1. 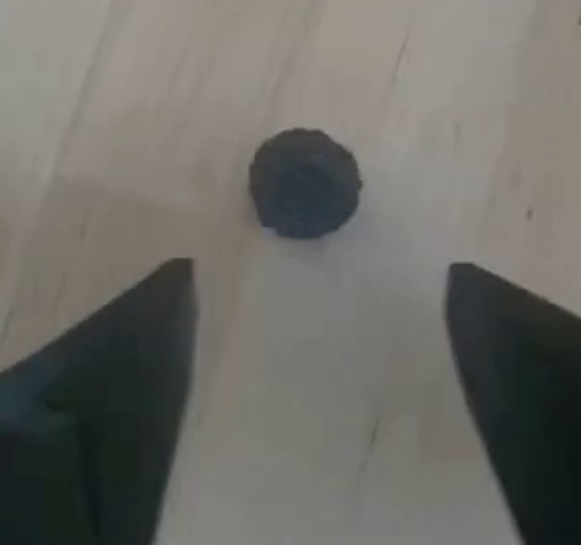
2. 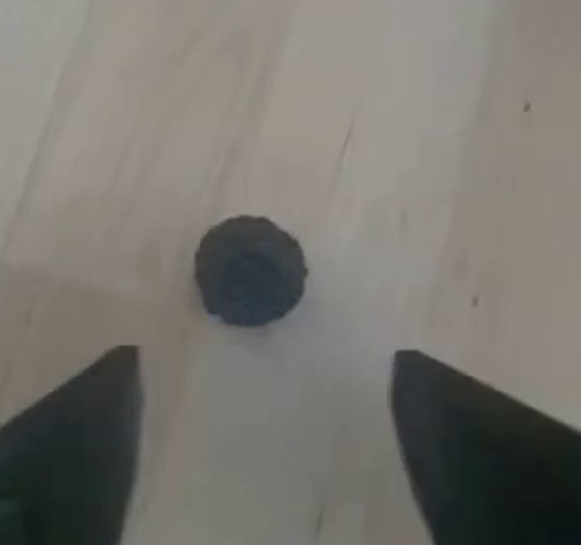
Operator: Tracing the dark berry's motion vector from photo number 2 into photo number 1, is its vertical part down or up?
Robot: Up.
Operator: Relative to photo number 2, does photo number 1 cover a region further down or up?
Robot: Down.
